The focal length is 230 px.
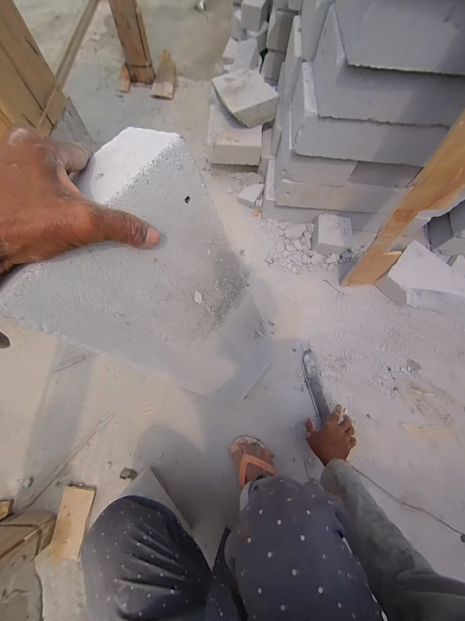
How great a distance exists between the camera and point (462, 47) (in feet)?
1.27

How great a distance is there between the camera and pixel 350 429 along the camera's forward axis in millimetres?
597

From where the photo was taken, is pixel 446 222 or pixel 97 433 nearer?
pixel 97 433

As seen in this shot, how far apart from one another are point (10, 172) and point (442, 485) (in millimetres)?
1081

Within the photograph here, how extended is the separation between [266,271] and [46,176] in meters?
0.74

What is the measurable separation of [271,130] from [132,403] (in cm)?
115.0

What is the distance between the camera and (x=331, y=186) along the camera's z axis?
73.8cm

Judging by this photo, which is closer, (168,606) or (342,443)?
(168,606)

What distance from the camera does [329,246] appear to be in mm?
849

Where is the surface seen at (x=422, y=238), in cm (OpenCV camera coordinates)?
(78.3, -29.6, 93.7)

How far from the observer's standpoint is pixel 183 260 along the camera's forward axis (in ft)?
0.82

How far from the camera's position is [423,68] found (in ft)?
1.39

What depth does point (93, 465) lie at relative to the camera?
24.93 inches

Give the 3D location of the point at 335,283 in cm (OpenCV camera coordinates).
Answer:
(38.6, -10.0, 84.6)

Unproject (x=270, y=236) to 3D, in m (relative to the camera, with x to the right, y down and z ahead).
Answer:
(0.147, -0.289, 0.889)

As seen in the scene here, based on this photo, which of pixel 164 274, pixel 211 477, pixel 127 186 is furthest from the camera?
pixel 211 477

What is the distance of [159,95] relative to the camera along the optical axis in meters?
1.16

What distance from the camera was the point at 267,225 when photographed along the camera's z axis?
90.9 centimetres

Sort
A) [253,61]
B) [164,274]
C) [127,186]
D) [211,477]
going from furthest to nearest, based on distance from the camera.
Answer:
1. [253,61]
2. [211,477]
3. [164,274]
4. [127,186]

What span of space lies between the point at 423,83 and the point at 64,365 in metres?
1.12

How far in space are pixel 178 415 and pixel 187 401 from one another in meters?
0.04

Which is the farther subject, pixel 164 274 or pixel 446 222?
pixel 446 222

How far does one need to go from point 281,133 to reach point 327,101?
351 millimetres
